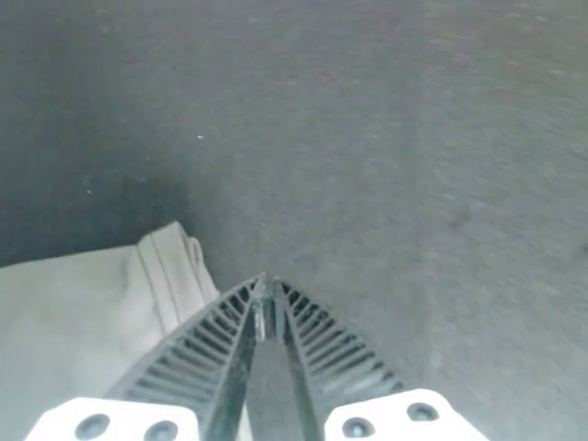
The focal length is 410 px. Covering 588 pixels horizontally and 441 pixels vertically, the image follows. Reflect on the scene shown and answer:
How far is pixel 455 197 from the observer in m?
0.217

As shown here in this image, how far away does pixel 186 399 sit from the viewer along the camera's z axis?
0.068m
